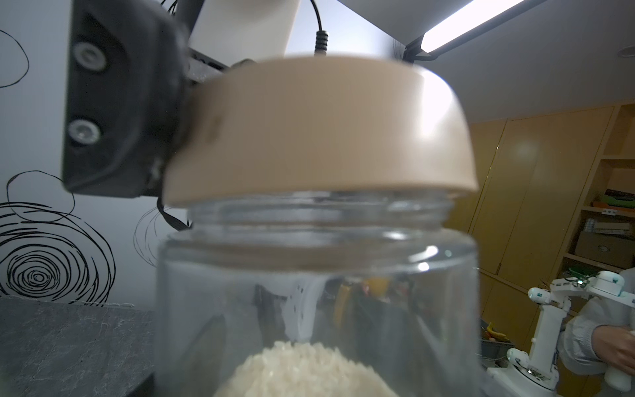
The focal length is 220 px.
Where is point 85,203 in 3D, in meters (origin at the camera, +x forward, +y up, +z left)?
(0.549, -0.006, 0.572)

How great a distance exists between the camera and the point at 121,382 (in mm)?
405

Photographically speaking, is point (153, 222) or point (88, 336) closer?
point (88, 336)

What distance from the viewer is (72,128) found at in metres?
0.062

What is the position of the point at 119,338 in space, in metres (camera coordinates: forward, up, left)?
(0.485, -0.282, 0.430)

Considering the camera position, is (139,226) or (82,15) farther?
(139,226)

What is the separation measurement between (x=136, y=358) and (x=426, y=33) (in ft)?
3.426

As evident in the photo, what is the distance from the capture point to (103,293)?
23.36 inches

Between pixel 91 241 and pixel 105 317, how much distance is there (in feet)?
0.602

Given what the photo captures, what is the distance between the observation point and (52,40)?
0.484 metres

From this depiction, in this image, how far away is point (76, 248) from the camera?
0.559 m

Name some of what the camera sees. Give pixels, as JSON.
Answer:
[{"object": "rice", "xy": [305, 370]}, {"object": "tan lid", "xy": [319, 131]}]

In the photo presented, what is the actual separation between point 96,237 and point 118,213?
7.8cm

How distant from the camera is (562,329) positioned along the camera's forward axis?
0.684 m

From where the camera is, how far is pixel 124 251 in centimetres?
59.2

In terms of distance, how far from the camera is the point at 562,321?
0.670 m

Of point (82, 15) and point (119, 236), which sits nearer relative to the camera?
point (82, 15)

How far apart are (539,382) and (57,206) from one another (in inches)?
54.02
